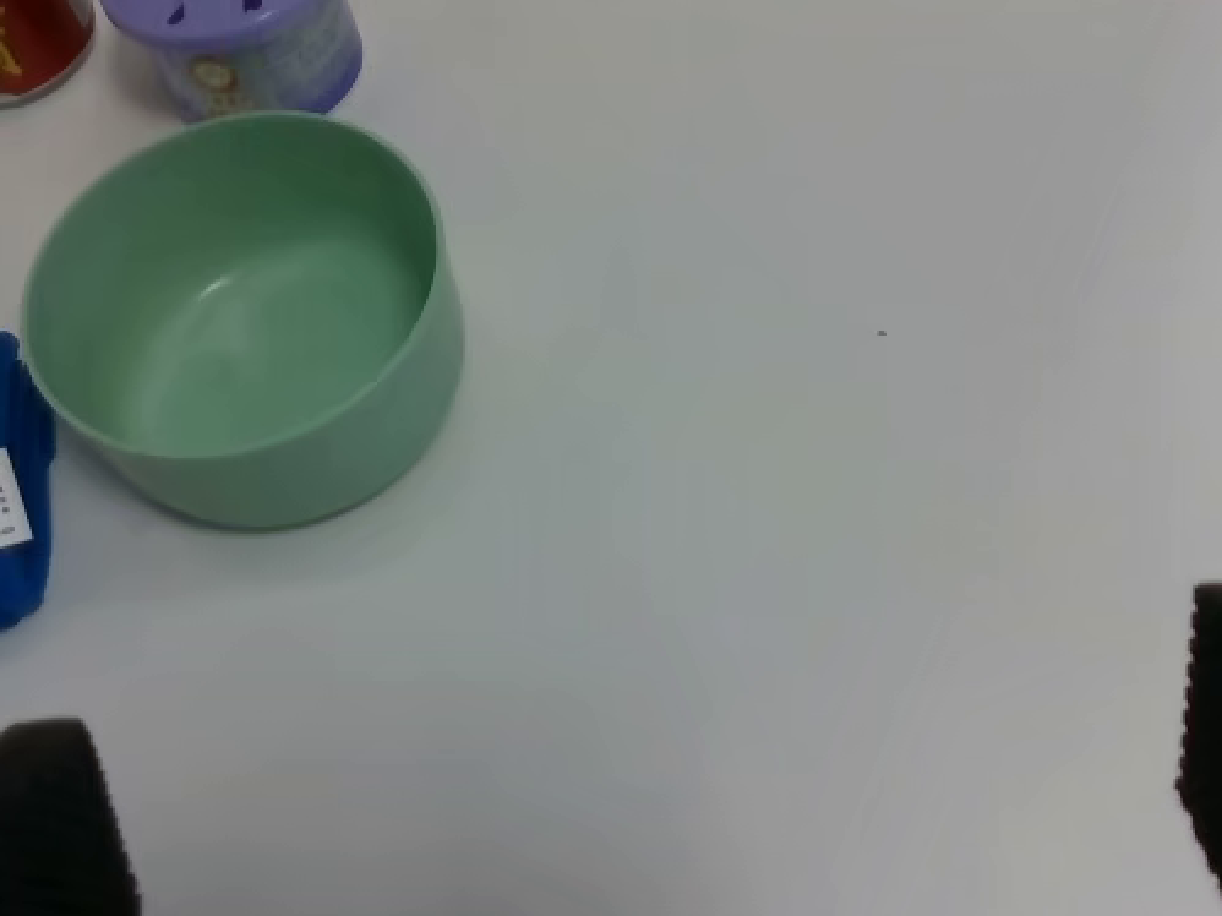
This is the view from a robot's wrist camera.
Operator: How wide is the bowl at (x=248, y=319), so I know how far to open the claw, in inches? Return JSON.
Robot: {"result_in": 4.6}
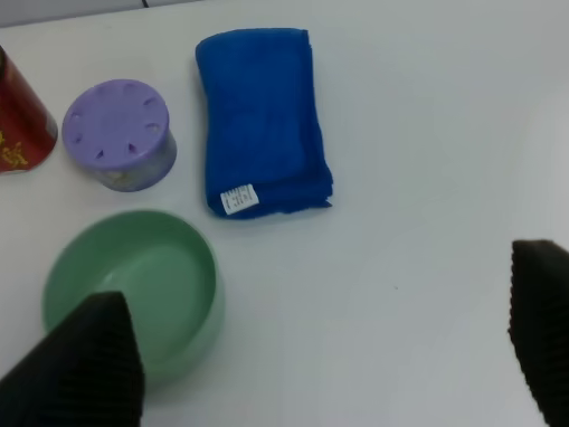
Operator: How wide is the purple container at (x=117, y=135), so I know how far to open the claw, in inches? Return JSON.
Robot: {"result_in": 2.9}
